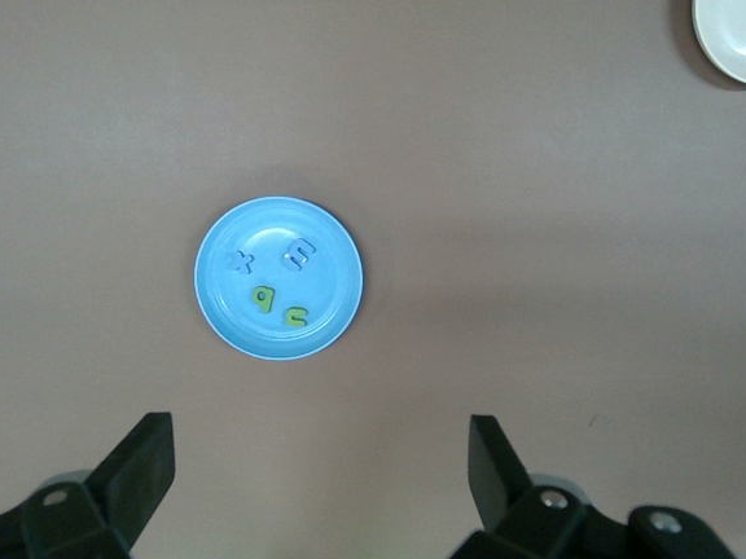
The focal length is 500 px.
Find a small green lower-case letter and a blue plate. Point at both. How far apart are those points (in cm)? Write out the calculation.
Small green lower-case letter: pixel (263, 294), depth ~ 61.6 cm
Blue plate: pixel (277, 262), depth ~ 61.4 cm
Offset across the image ~ 4.4 cm
Depth offset = 61.6 - 61.4 = 0.2 cm
Total distance = sqrt(offset across the image**2 + depth offset**2) = sqrt(4.4**2 + 0.2**2) = 4.4 cm
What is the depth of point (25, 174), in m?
0.593
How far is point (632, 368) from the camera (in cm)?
65.8
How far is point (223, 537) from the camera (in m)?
0.676
